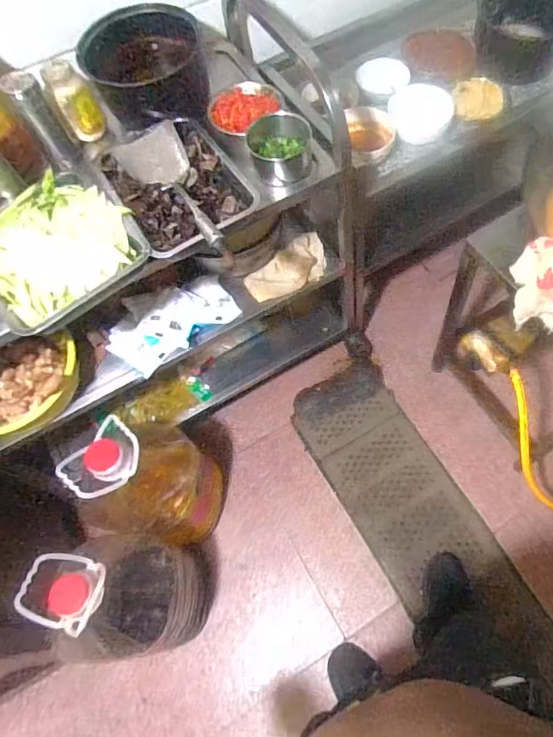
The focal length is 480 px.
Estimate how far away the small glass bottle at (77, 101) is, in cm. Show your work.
Opposite edges: (51, 60), (99, 141)
Real size: about 18.0 cm
Apparent size = sqrt((99 - 51)^2 + (141 - 60)^2) = 94 px
Distance = focal length * real size / apparent size = 480 * 18.0 / 94 = 91.9 cm
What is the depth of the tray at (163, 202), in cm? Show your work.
Opposite edges: (158, 123), (225, 225)
Real size: about 22.0 cm
Apparent size = sqrt((225 - 158)^2 + (225 - 123)^2) = 122 px
Distance = focal length * real size / apparent size = 480 * 22.0 / 122 = 86.6 cm
